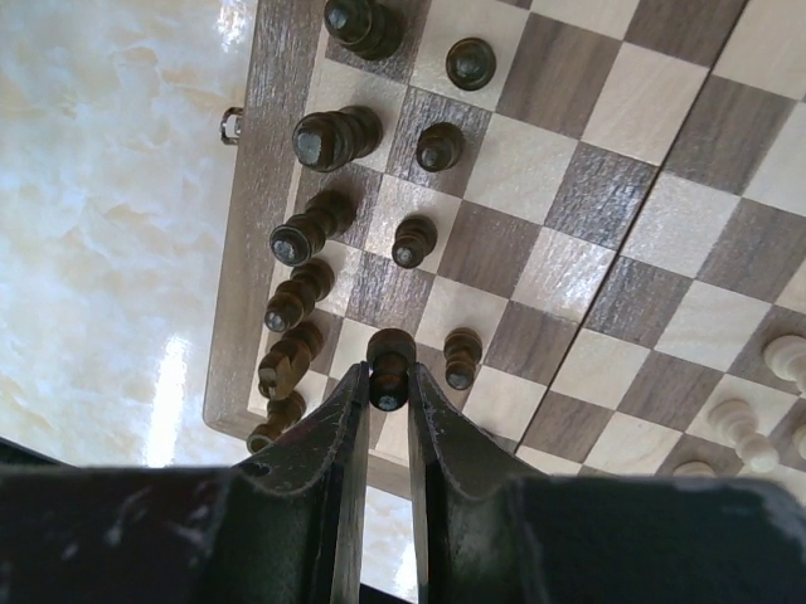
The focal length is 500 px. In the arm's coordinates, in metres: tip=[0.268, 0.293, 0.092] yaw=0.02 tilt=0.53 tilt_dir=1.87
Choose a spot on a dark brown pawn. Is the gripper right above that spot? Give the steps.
Dark brown pawn: at (391, 365)
Going straight down, the gripper lands at: (390, 372)
Offset right in the picture ≈ 0.001 m
Offset up in the picture ≈ 0.005 m
Picture right, in the arm's axes = (cos(yaw), sin(yaw)) = (cos(0.02), sin(0.02)) = (1.000, 0.020)
Picture up, in the arm's axes = (-sin(yaw), cos(yaw)) = (-0.020, 1.000)
Move = offset right × picture right + offset up × picture up = 0.001 × (1.000, 0.020) + 0.005 × (-0.020, 1.000) = (0.001, 0.005) m
Target = tip + move = (0.268, 0.293) + (0.001, 0.005) = (0.269, 0.298) m
Length of the move = √(0.001² + 0.005²) = 0.005 m
Lined up (within 0.02 m)? 0.005 < 0.02, so yes
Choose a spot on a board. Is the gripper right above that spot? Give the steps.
Board: at (592, 189)
Going straight down, the gripper lands at: (390, 372)
Offset right in the picture ≈ 0.061 m
Offset up in the picture ≈ 0.051 m
Picture right, in the arm's axes = (cos(yaw), sin(yaw)) = (cos(0.02), sin(0.02)) = (1.000, 0.020)
Picture up, in the arm's axes = (-sin(yaw), cos(yaw)) = (-0.020, 1.000)
Move = offset right × picture right + offset up × picture up = 0.061 × (1.000, 0.020) + 0.051 × (-0.020, 1.000) = (0.060, 0.052) m
Target = tip + move = (0.268, 0.293) + (0.060, 0.052) = (0.328, 0.345) m
Length of the move = √(0.060² + 0.052²) = 0.079 m
Lined up (within 0.02 m)? 0.079 ≥ 0.02, so no
